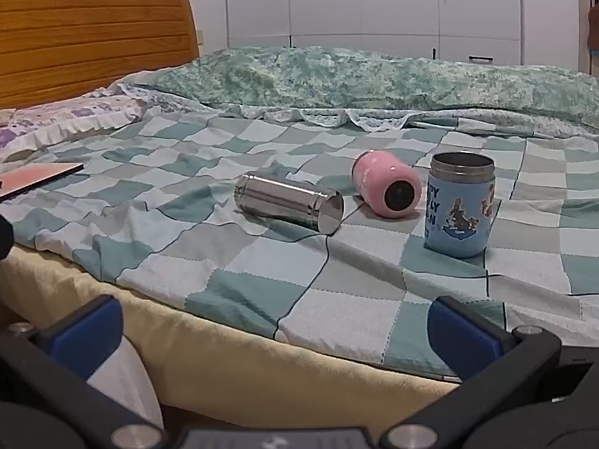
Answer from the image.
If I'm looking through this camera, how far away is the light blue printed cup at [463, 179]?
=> About 0.503 m
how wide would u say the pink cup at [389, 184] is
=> About 0.081 m
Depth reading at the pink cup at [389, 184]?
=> About 0.645 m
